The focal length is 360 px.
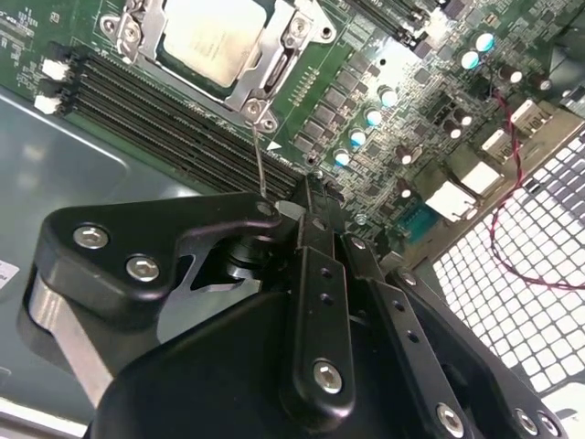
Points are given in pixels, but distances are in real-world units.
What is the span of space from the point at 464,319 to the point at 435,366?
10.6cm

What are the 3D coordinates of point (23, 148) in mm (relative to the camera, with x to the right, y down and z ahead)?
(-155, -40, 207)

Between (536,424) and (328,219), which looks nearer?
(536,424)

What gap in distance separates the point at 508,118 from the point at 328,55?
3.79 inches

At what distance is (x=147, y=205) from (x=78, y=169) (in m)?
0.158

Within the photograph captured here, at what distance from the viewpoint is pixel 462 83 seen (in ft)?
0.613

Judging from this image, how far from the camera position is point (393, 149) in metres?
0.209

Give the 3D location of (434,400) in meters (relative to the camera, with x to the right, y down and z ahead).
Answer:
(0.026, 0.033, 0.066)

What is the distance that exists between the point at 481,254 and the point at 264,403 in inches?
6.12

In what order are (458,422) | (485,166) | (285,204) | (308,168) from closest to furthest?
(458,422) → (285,204) → (485,166) → (308,168)

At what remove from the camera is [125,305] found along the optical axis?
6.5cm

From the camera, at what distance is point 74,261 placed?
0.064 m

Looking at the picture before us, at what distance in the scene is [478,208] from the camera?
0.193 meters

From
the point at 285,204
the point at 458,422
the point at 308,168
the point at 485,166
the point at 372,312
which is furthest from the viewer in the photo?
the point at 308,168

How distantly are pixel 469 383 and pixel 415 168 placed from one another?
145 millimetres

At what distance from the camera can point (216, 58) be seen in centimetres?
18.0

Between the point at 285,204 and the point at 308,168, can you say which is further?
the point at 308,168

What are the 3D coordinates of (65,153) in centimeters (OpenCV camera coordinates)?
(-13.0, -3.7, 20.8)

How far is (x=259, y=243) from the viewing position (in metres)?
0.108

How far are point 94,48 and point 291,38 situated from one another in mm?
104

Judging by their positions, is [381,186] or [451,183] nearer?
[451,183]

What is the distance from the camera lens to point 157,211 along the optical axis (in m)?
0.086

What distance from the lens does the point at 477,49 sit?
0.172 m
